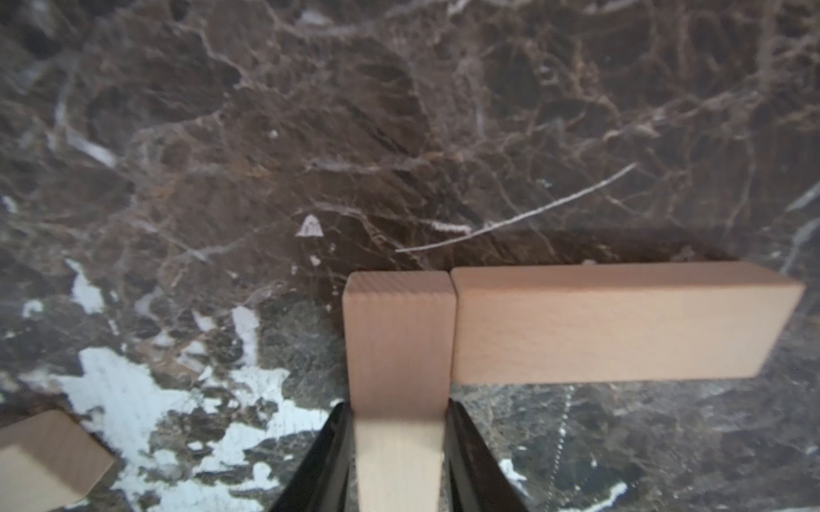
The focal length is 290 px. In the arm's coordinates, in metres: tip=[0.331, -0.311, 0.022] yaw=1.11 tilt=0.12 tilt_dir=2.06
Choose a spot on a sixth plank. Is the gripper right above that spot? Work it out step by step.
Sixth plank: at (622, 326)
Spot straight below the gripper: (401, 418)
Offset right in the image ~ 0.059 m
Offset up in the image ~ 0.037 m
Image right, in the arm's axes = (cos(yaw), sin(yaw)) = (cos(1.11), sin(1.11)) = (0.445, 0.896)
Image up, in the arm's axes = (-sin(yaw), cos(yaw)) = (-0.896, 0.445)
Move = offset right * image right + offset up * image up = 0.059 * (0.445, 0.896) + 0.037 * (-0.896, 0.445) = (-0.007, 0.069) m
Goal = tip + move = (0.331, -0.311) + (-0.007, 0.069) = (0.324, -0.242) m
Length of the move = sqrt((-0.007)**2 + 0.069**2) = 0.069 m
Lined up (within 0.02 m)? 0.069 >= 0.02, so no
